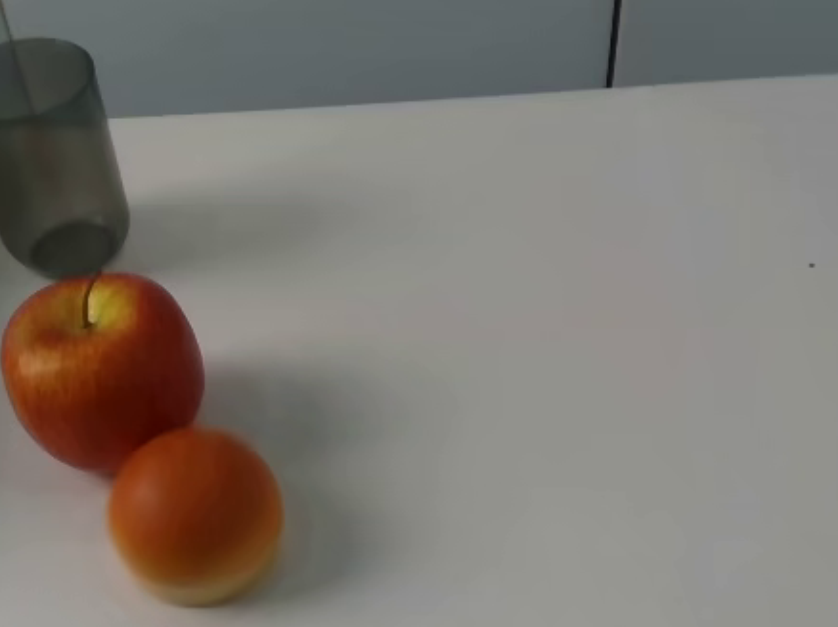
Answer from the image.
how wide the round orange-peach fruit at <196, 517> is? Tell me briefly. 6.3 cm
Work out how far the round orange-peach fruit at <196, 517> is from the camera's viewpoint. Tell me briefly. About 40.9 cm from the camera.
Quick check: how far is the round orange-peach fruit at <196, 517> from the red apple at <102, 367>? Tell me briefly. Estimated: 7.1 cm.
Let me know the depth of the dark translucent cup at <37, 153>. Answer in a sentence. That's 51.9 cm.
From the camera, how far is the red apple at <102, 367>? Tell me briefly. Estimated at 43.4 cm.
